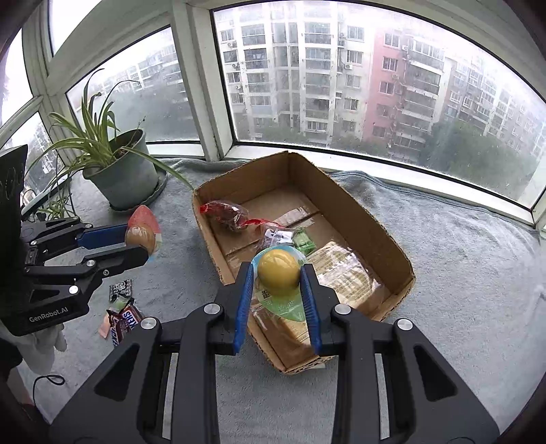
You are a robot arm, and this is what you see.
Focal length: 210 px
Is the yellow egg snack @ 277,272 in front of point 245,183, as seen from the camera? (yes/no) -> yes
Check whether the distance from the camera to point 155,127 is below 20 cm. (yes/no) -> no
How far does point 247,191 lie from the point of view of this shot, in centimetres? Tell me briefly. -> Along the camera's viewing axis, point 247,191 is 32.3 cm out.
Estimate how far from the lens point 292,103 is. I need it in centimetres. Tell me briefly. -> The distance from the camera to point 292,103 is 32.7 cm.
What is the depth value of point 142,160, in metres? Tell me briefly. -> From the lens, point 142,160 is about 0.318 m away.
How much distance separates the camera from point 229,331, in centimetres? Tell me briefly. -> From the viewpoint of this photo, point 229,331 is 7.2 cm away.
